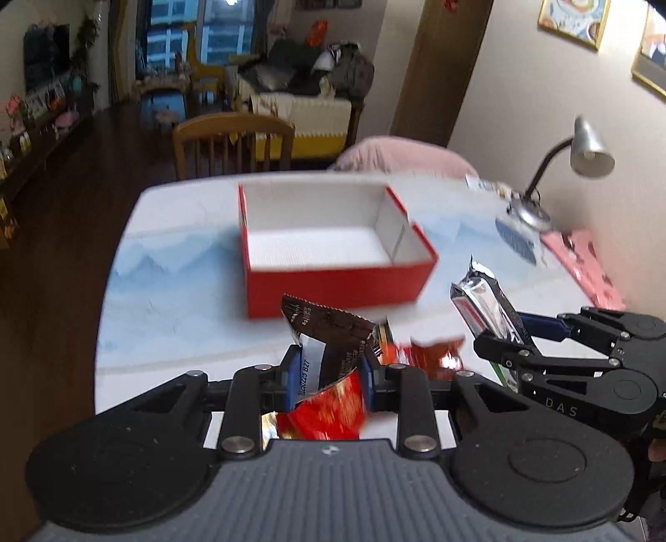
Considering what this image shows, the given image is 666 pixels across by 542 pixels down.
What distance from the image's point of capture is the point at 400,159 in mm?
1025

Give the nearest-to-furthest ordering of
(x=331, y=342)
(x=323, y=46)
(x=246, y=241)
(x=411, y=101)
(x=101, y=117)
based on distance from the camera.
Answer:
(x=331, y=342)
(x=246, y=241)
(x=411, y=101)
(x=323, y=46)
(x=101, y=117)

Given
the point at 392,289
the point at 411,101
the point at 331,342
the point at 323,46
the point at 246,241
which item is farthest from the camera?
the point at 323,46

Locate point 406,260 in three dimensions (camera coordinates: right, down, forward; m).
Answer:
(0.139, -0.031, 0.547)

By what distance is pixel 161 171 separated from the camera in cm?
212.5

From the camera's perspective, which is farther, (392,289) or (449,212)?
(449,212)

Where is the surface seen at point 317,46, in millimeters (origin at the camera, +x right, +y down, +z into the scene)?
(-115, -2389, 2580)

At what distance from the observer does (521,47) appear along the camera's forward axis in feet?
2.779

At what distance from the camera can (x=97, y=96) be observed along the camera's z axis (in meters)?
2.917

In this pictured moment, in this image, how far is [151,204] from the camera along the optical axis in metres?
0.609

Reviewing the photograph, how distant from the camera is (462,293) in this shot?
0.723ft

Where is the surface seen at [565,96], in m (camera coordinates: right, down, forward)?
(0.890, -0.679, 0.757)

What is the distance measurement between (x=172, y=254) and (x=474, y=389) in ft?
1.805

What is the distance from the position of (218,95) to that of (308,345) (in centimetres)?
473.3

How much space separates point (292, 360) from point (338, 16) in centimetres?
329.6

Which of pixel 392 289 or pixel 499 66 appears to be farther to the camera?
pixel 499 66

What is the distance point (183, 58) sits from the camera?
338.8 centimetres

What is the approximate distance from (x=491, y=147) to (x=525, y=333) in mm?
1285

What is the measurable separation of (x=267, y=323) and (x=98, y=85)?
4857mm

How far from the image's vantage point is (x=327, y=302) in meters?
0.460

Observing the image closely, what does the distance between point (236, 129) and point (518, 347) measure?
1132 millimetres

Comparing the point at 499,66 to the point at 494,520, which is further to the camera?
the point at 499,66

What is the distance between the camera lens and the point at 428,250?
1.571ft
